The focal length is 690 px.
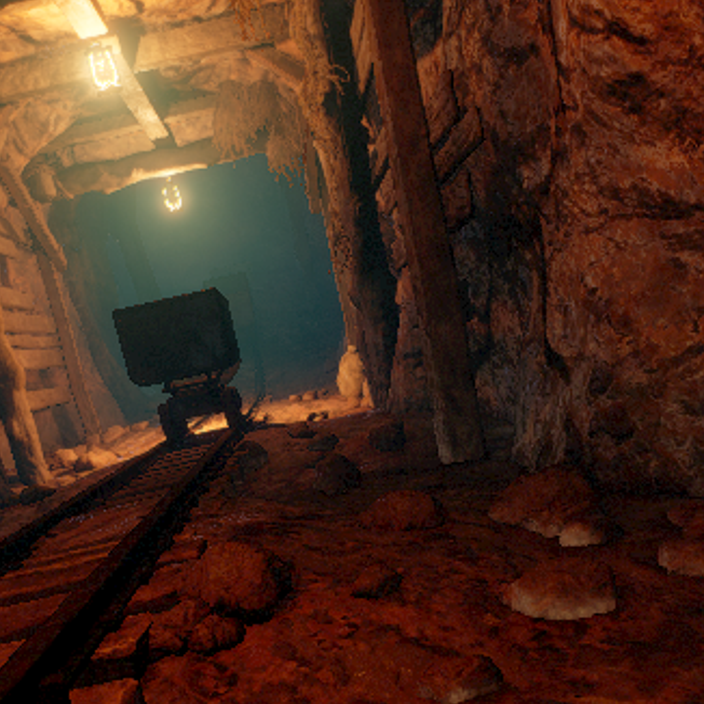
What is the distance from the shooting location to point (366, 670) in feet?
5.38

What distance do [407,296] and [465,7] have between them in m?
2.55

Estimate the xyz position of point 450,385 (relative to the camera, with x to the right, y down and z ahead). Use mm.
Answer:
(571, 228, 4162)

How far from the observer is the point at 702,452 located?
2.64m

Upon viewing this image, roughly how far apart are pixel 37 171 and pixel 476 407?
831 cm

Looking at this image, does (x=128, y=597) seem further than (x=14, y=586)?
No

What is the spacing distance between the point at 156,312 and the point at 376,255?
7.14 ft

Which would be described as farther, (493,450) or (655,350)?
(493,450)

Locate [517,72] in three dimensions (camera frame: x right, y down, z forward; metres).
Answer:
(0.78, -1.29, 3.71)

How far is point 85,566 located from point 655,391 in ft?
7.57

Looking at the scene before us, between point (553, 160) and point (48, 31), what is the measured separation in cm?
648

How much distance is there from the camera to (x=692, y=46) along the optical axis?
243cm

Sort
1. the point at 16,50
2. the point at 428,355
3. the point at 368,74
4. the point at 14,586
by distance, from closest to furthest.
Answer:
1. the point at 14,586
2. the point at 428,355
3. the point at 368,74
4. the point at 16,50

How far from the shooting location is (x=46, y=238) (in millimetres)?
9950

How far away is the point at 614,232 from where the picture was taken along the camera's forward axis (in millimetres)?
3096

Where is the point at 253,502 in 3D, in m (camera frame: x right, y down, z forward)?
(-0.50, 0.77, 3.38)

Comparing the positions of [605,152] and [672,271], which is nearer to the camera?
[672,271]

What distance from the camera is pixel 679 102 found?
8.41 ft

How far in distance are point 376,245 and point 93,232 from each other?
10000mm

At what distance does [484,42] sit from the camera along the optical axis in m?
3.96

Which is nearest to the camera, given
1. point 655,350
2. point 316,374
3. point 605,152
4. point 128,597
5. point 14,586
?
point 128,597

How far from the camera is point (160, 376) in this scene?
6789 millimetres

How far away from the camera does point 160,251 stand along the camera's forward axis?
2187 centimetres
